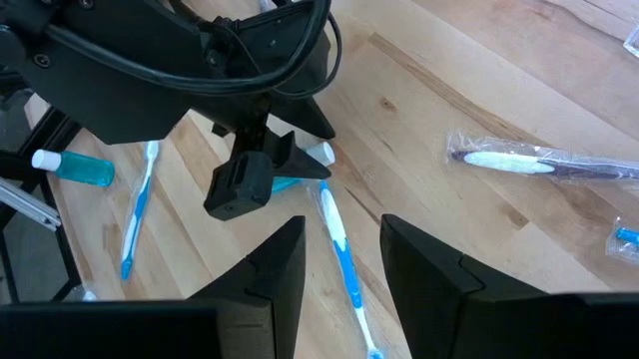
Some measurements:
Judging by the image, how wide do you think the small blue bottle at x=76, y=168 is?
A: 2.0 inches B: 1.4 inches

B

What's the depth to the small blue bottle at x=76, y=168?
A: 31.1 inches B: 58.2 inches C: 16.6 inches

C

